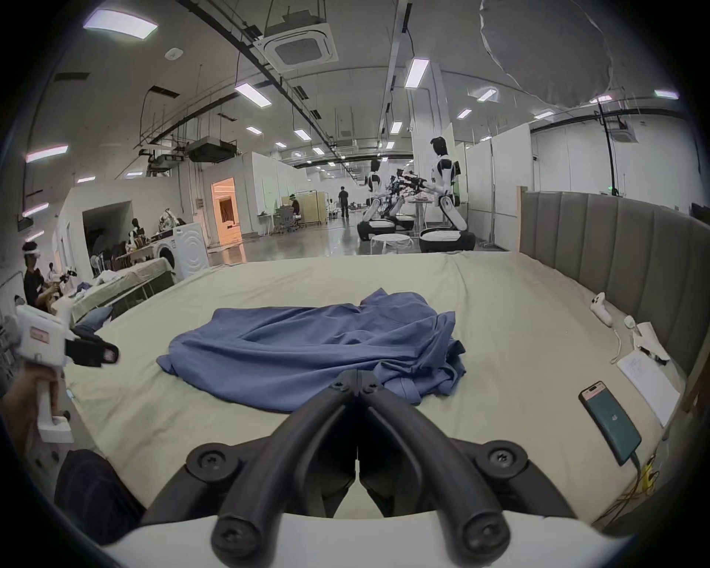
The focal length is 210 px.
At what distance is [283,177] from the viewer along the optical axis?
754.0 centimetres

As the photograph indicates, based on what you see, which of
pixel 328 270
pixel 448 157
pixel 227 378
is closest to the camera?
pixel 227 378

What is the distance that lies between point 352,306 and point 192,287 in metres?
0.858

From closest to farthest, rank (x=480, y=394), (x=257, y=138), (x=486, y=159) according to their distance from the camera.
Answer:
(x=480, y=394) → (x=486, y=159) → (x=257, y=138)

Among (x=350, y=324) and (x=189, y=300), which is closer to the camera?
(x=350, y=324)

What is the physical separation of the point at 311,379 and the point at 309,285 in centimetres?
47.5

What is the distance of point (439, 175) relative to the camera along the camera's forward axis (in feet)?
7.246

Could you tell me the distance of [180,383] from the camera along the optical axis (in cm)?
28.1

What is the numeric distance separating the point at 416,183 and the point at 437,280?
6.406 feet

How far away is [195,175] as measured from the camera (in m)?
5.689

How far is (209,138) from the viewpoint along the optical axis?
442.0 cm

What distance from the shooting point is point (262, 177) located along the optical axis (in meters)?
6.762

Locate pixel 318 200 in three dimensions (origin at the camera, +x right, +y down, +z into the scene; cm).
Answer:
(-138.0, -319.9, 753.4)

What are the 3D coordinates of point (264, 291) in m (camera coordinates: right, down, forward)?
(-0.323, 0.025, 0.706)

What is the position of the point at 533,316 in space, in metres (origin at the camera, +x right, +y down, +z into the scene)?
(0.434, 0.079, 0.389)

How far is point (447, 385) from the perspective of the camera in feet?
0.866

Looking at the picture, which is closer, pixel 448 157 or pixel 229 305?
pixel 229 305

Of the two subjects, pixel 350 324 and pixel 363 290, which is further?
pixel 363 290

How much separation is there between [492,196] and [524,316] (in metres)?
3.319

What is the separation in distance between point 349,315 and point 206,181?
29.835 feet

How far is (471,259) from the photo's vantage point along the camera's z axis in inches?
35.05

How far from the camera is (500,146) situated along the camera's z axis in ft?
7.105

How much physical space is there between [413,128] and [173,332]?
22.523 ft
